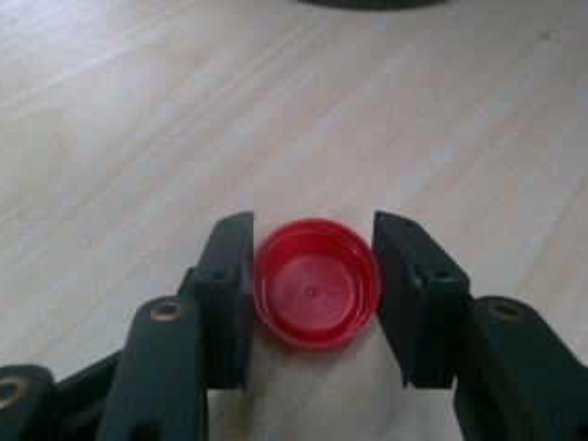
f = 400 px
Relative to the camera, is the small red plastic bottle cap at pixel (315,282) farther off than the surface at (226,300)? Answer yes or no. yes
